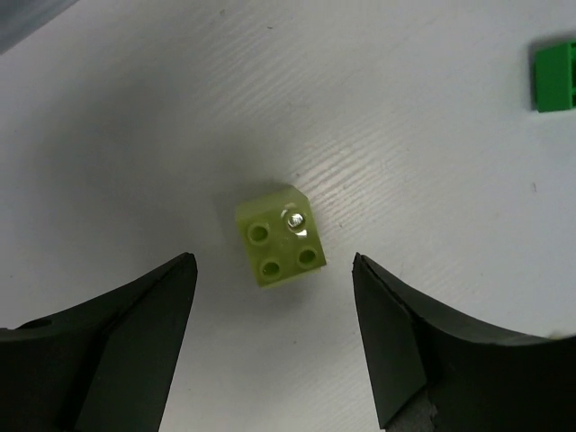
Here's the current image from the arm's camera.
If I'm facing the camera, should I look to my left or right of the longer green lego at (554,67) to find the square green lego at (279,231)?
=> right
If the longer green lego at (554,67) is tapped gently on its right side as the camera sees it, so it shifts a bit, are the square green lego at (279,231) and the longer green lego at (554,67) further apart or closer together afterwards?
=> closer together
